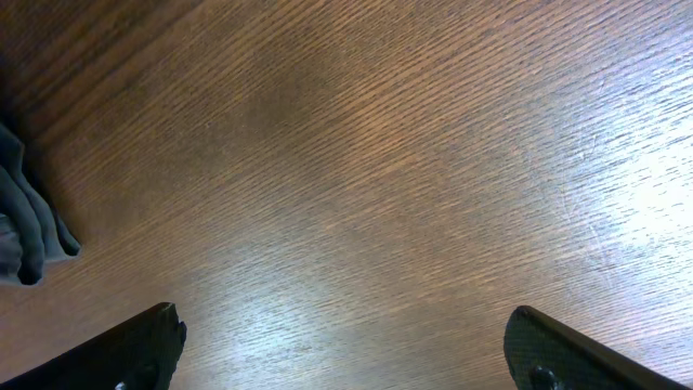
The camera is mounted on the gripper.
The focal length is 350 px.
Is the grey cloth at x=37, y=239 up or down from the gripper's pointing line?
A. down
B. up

A. down

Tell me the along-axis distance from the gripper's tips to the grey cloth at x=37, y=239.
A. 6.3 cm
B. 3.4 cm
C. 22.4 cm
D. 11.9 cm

D. 11.9 cm

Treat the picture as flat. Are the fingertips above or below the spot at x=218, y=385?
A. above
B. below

A. above

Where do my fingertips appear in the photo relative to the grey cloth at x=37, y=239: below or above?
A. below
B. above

A. below

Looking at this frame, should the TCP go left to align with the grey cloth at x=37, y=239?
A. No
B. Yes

B. Yes

